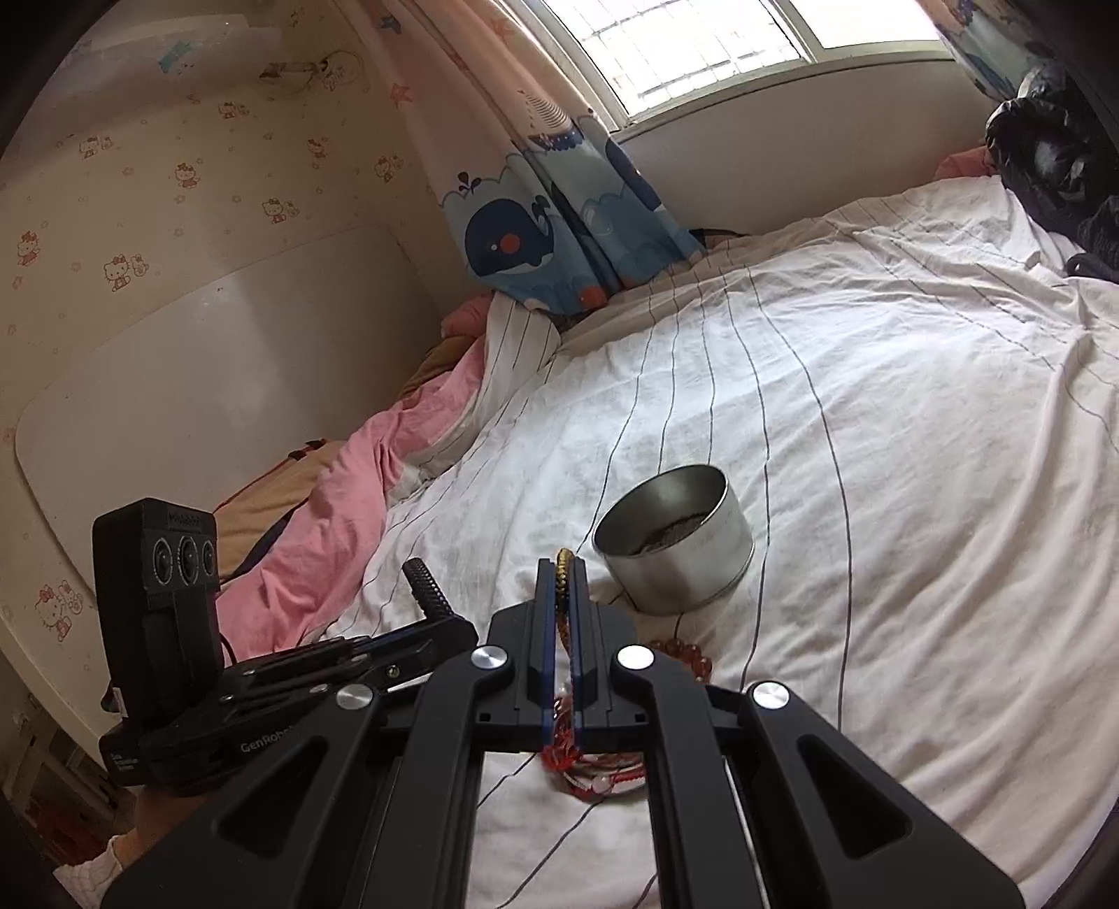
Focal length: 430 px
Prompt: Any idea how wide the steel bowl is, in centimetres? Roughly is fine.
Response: 9 cm.

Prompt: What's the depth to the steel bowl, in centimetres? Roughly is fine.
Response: 23 cm.

